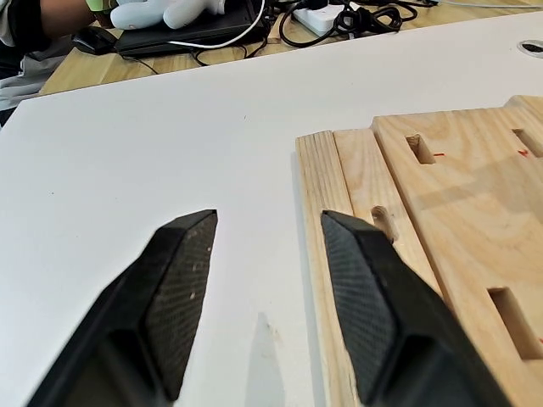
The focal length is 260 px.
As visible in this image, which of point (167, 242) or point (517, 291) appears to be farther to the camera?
point (517, 291)

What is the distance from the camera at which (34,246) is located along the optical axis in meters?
0.23

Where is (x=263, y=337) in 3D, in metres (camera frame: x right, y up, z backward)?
(-0.004, -0.080, -0.161)

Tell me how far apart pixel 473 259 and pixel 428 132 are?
12.3 centimetres

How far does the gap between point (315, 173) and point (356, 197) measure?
0.134ft

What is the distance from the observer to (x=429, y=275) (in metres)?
0.15

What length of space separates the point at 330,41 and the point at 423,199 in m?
0.37

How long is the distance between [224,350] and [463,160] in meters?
0.23

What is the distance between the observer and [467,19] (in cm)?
44.0

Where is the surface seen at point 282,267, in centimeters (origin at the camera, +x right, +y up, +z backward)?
(1.0, -4.3, -18.9)

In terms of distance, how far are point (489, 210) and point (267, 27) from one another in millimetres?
466

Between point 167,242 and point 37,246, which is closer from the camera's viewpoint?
point 167,242

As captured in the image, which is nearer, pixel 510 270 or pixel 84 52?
pixel 510 270

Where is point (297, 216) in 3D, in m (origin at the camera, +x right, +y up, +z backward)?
(0.024, -0.006, -0.217)

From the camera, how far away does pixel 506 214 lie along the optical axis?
0.17 meters

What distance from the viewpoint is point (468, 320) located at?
0.14 m

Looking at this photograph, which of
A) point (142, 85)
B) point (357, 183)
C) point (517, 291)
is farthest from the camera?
point (142, 85)

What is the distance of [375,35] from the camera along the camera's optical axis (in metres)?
0.42

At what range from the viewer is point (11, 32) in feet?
1.95

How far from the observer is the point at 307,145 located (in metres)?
0.24

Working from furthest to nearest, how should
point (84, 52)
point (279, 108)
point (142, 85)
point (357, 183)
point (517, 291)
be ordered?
point (84, 52)
point (142, 85)
point (279, 108)
point (357, 183)
point (517, 291)

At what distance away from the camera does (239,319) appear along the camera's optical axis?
169mm

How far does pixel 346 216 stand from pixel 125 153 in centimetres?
28.7
